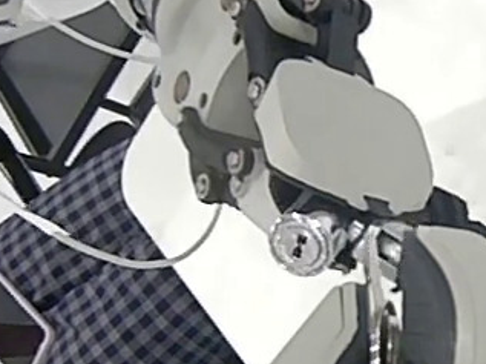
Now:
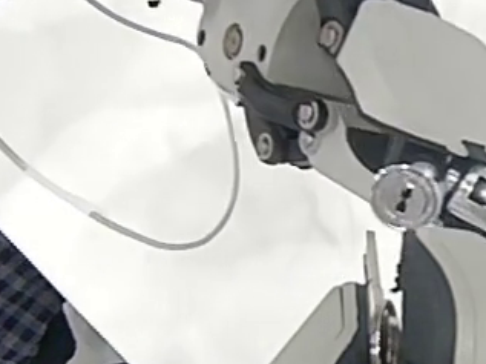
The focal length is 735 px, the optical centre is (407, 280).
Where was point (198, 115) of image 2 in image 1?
hidden
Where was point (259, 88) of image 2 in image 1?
moved
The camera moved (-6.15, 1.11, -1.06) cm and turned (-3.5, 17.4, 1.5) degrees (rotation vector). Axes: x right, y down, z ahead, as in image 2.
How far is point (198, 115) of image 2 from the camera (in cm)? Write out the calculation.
Match in image 1: hidden, so can't triangulate
Depth by eye ≈ 54.7 cm
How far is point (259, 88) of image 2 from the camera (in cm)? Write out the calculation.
Match in image 1: it moved, so can't triangulate
Depth by eye ≈ 23.2 cm
